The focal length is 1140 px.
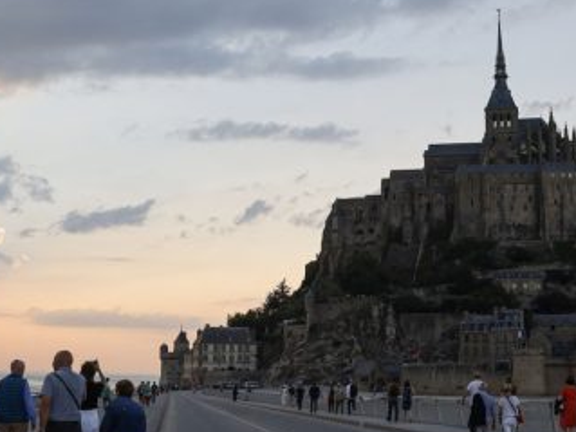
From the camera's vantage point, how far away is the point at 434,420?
4094 centimetres

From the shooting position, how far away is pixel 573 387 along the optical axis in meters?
25.6

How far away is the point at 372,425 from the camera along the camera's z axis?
3994cm

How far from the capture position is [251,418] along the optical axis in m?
48.2

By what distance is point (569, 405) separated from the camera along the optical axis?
25435 millimetres

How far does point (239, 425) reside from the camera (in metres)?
40.1

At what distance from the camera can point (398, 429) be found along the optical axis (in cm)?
3561
